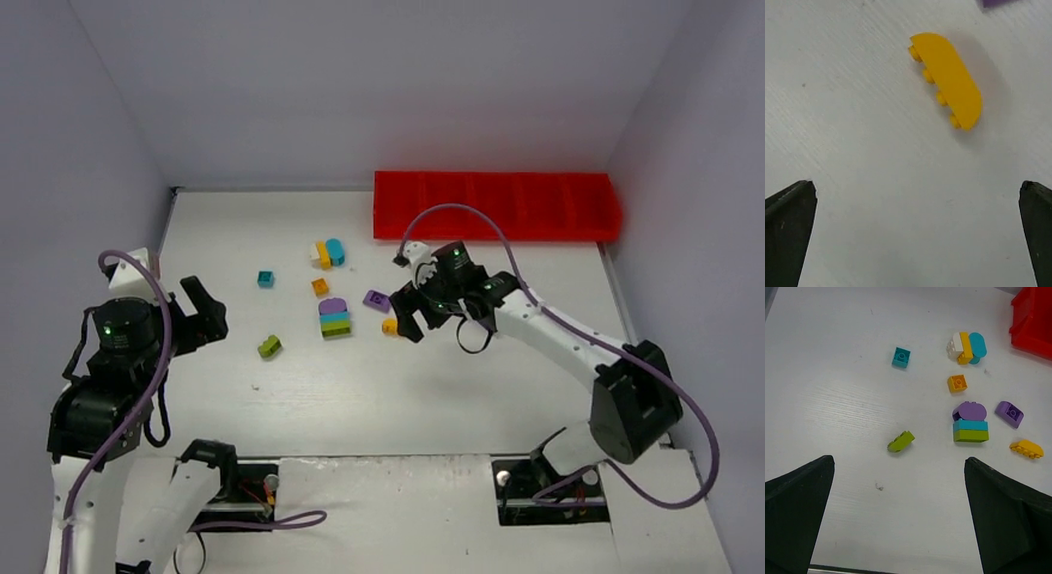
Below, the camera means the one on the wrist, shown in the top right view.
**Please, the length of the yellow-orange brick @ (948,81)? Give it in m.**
0.060 m.

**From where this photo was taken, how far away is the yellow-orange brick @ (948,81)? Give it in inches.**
8.6 in.

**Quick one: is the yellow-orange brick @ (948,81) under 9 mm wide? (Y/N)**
N.

